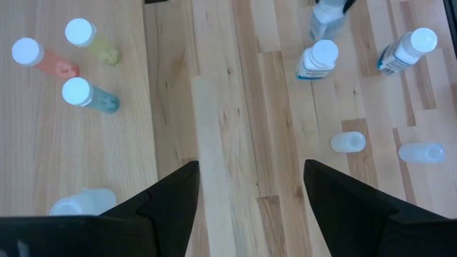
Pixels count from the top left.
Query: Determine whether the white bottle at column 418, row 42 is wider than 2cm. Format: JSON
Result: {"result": true}
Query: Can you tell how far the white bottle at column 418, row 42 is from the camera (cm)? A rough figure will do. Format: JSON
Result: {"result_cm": 34}
